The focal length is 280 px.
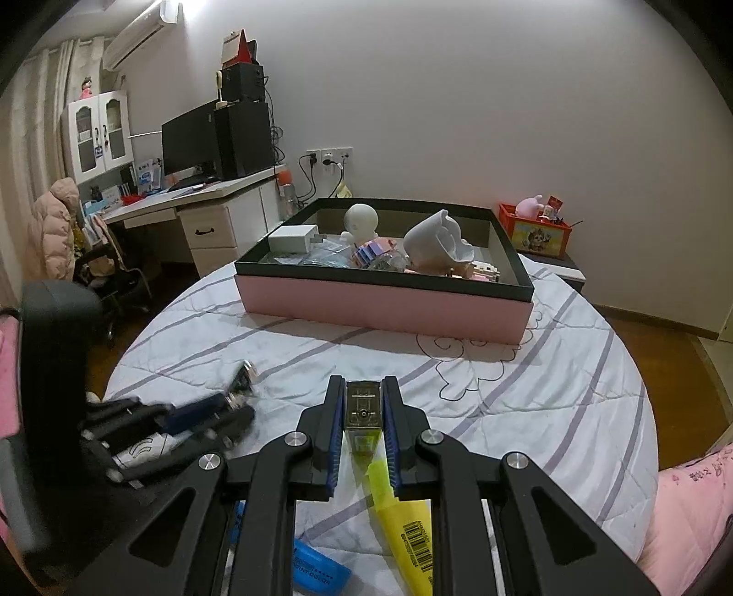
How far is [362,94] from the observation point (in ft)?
3.374

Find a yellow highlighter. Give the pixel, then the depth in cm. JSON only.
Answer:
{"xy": [403, 518], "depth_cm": 11.4}

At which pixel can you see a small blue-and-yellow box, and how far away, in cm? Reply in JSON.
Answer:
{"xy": [363, 411], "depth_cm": 10.2}

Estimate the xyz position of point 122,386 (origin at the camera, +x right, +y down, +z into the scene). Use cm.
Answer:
(-23.2, 7.0, 19.5)

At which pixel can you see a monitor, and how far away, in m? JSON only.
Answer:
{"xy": [193, 147], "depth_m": 1.170}

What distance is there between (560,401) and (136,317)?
6.900 ft

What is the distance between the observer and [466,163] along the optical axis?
1121 mm

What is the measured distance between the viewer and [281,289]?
25.9cm

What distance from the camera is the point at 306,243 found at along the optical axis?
30.5cm

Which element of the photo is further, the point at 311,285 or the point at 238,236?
the point at 238,236

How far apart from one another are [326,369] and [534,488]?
0.182 meters

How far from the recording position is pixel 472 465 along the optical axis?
64 mm

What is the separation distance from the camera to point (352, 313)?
0.835 ft

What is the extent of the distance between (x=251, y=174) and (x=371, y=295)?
1.204m

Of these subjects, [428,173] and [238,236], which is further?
[428,173]

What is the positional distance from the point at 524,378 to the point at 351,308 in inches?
6.33

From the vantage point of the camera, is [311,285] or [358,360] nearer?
[358,360]

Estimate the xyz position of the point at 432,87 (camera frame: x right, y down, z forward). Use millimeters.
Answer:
(322, -1020, 937)

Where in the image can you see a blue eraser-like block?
(316, 569)

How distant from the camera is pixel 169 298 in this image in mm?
1647

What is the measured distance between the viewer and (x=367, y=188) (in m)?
1.320
